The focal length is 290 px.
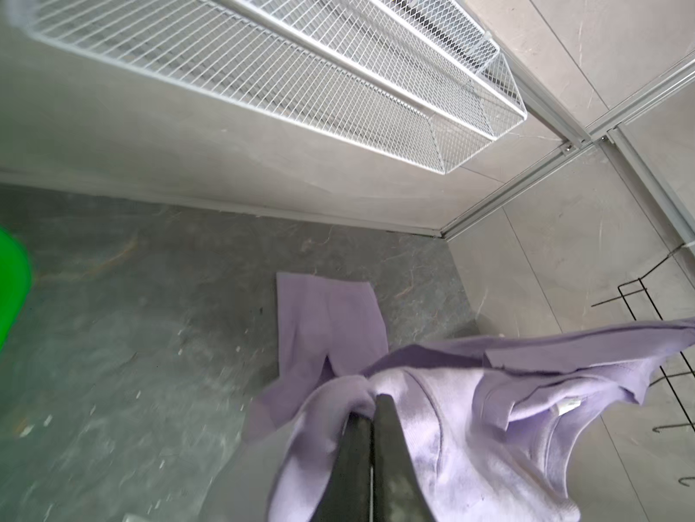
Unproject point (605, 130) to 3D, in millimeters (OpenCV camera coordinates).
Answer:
(569, -268, 583)

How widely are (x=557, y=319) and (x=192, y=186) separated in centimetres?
84.7

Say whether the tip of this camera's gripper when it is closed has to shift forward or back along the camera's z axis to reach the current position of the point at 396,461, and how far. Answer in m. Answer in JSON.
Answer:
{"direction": "back", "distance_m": 0.029}

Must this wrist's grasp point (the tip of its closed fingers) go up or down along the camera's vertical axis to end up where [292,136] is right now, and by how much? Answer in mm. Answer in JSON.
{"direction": "up", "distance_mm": 237}

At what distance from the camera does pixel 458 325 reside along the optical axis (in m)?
0.756

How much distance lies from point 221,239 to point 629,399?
0.550 metres

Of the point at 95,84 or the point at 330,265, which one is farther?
the point at 330,265

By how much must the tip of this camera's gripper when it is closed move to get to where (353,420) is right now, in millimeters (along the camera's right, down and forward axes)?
(-6, -7, -14)

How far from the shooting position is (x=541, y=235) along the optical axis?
71.5 centimetres

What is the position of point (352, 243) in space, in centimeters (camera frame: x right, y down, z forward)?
(1.5, -3.9, 67.5)

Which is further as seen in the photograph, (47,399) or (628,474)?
(628,474)

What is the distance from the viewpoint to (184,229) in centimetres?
49.0

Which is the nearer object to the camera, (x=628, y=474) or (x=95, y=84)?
(x=95, y=84)

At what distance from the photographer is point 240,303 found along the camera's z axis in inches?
19.16

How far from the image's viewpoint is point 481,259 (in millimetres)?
847

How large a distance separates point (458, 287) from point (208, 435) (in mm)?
675

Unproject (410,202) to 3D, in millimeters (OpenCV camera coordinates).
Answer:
(165, -141, 737)

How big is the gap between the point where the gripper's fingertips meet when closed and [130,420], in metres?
0.394

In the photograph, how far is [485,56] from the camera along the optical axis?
1.201 ft

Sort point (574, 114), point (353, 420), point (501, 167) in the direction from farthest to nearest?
point (501, 167)
point (574, 114)
point (353, 420)

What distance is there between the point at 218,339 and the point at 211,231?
17.0 cm

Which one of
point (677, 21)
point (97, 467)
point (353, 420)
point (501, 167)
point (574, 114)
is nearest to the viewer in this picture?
point (353, 420)

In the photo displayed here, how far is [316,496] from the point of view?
94 millimetres

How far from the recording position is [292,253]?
22.72 inches

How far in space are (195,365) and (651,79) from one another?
95.1 centimetres

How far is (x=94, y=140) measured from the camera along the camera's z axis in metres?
0.418

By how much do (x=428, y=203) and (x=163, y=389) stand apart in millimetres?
654
